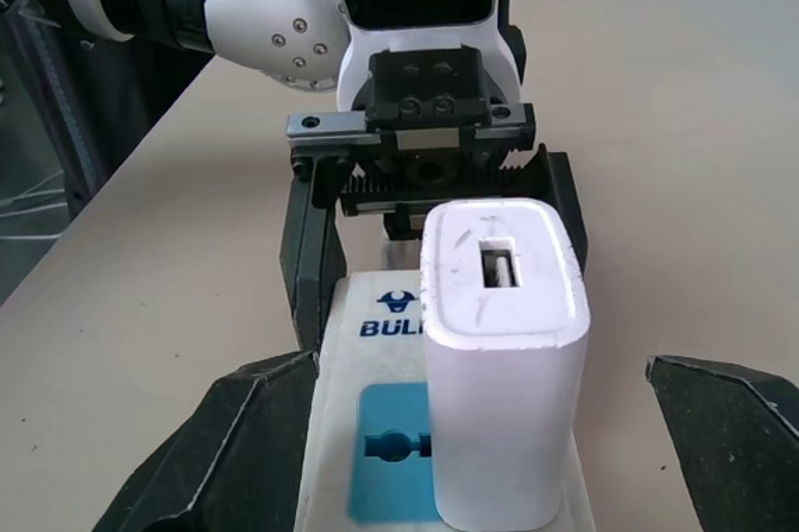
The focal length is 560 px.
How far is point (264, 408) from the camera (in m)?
0.07
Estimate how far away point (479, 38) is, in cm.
17.6
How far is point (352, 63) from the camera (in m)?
0.18
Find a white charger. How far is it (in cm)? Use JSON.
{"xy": [503, 360], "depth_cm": 8.6}
